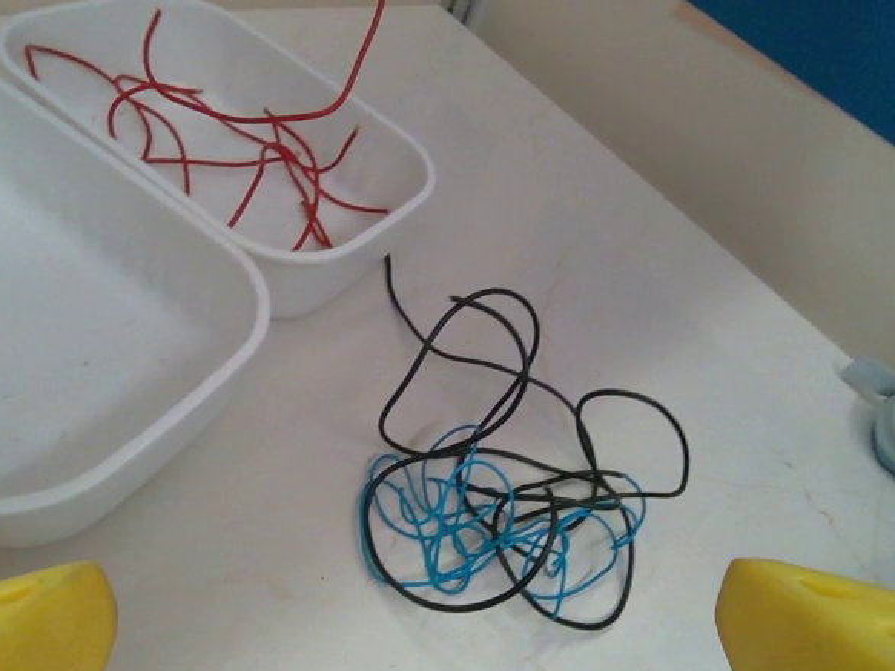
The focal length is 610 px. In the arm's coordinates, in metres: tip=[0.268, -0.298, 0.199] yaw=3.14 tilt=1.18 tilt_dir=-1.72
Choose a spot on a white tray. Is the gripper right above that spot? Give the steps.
White tray: pixel (88, 323)
Spot straight below the gripper: below the picture
Gap right in the picture ≈ -0.116 m
Gap up in the picture ≈ 0.184 m
Picture right, in the arm's axes = (cos(yaw), sin(yaw)) = (cos(3.14), sin(3.14)) = (-1.000, 0.002)
Picture up, in the arm's axes = (-sin(yaw), cos(yaw)) = (-0.002, -1.000)
Move = gap right × picture right + gap up × picture up = -0.116 × (-1.000, 0.002) + 0.184 × (-0.002, -1.000) = (0.116, -0.184) m
New position = tip + move = (0.268, -0.298) + (0.116, -0.184) = (0.384, -0.482) m
Distance to move = √(0.116² + (-0.184)²) = 0.218 m
Lined up (within 0.02 m)? 0.218 ≥ 0.02, so no
